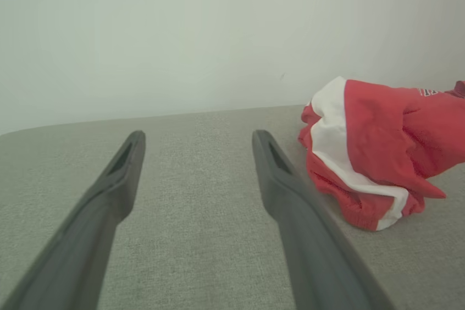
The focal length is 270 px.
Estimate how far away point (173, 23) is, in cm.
53.7
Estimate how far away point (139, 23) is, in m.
0.531
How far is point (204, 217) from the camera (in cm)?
25.4
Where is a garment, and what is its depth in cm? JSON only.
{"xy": [393, 142], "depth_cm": 22.0}
